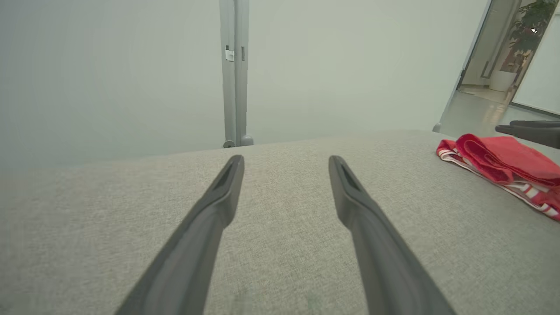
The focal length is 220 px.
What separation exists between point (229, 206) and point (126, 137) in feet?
1.97

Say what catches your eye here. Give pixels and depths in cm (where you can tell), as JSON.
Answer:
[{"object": "potted plant", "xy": [525, 26]}, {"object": "grey post", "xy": [234, 74], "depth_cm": 59.5}, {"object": "garment", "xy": [502, 161], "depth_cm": 30.9}]

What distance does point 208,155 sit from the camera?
32.5 centimetres

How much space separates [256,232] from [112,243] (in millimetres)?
118

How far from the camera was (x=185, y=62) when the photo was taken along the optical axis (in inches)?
20.71

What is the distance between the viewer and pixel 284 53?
623mm

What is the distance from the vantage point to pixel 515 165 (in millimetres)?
303

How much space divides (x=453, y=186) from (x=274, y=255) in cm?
27.6

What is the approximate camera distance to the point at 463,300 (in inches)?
6.05

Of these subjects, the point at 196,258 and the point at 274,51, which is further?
the point at 274,51

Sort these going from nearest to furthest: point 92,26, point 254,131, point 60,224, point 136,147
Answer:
point 60,224 → point 92,26 → point 136,147 → point 254,131

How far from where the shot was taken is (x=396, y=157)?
0.36 meters

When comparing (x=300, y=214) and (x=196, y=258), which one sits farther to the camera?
(x=300, y=214)

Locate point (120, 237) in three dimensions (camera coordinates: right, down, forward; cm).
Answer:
(-13.3, 7.3, 17.4)

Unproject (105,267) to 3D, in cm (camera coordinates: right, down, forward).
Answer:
(-12.8, 8.6, 15.1)

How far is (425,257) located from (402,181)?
12.3cm

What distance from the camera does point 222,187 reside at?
0.08 meters

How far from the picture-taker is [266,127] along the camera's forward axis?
0.71 m
